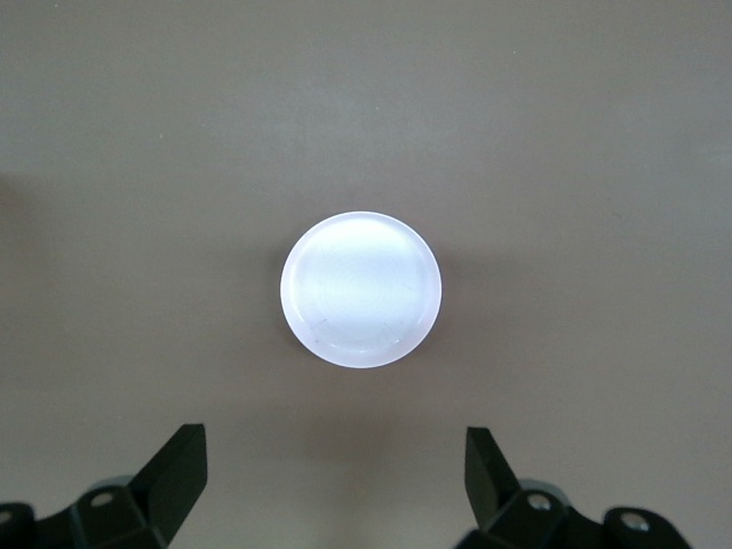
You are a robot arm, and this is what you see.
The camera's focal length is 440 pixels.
- Tell me the distance between the spot at pixel (373, 371) and the white plate at pixel (360, 291).
- Straight line: 10.3 centimetres.
- Tell me the distance between the spot at pixel (569, 198) and the spot at pixel (90, 494).
- Straight line: 52.5 centimetres.
- Tell me the distance between the spot at pixel (236, 443) and the spot at pixel (689, 359).
- Straight line: 58.5 centimetres.
- Tell me the distance between the spot at pixel (231, 484) and the spot at pixel (670, 118).
- Straight line: 69.3 centimetres.
- How far away does the white plate at pixel (360, 291) sit from the point where this was shot?
- I'd estimate 52.7 centimetres.
- What's the camera depth reading for the spot at pixel (689, 359)?
- Depth: 55.5 centimetres.
- Guess how far the spot at pixel (231, 484) is from the lens.
- The camera is 57.3 centimetres from the spot at pixel (231, 484).
